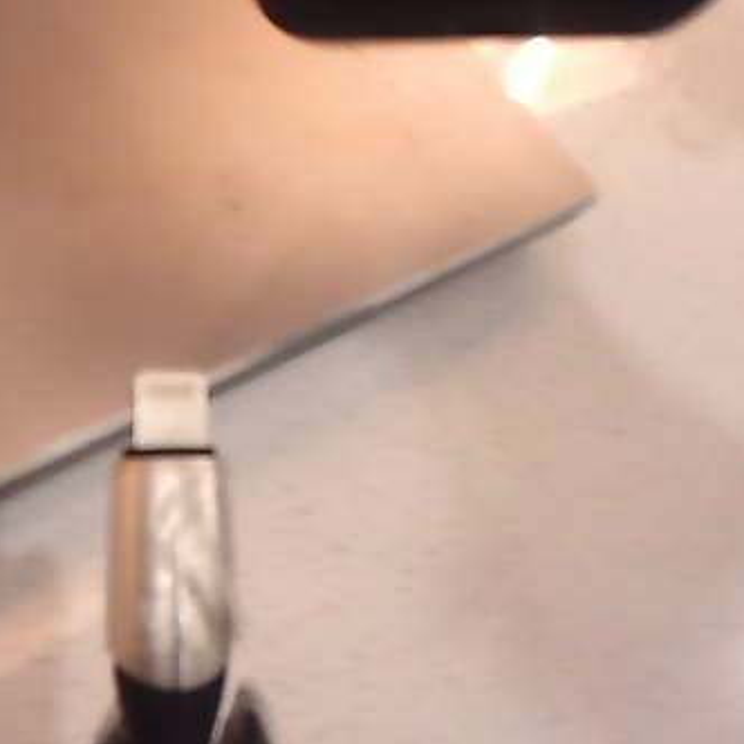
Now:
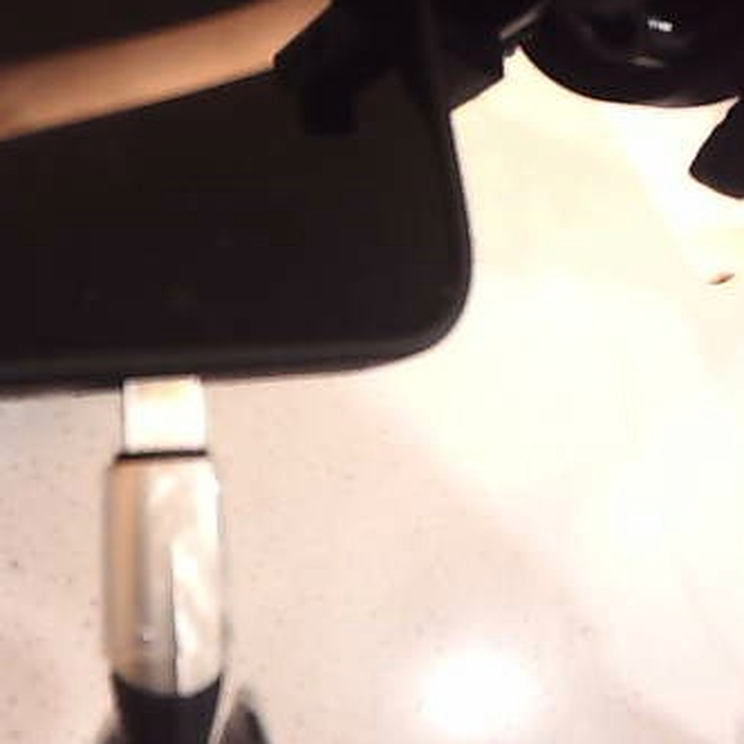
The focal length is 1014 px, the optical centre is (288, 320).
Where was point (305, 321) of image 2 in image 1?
moved
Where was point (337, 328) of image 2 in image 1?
moved
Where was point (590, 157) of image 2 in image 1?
out of view
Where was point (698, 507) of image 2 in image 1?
out of view
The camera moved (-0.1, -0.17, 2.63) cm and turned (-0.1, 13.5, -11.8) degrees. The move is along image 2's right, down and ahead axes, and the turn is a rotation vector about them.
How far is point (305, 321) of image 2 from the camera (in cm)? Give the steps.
Same point in image 1: it moved, so can't triangulate
Estimated depth ≈ 9.7 cm
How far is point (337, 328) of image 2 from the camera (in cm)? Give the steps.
Same point in image 1: it moved, so can't triangulate
Estimated depth ≈ 9.9 cm
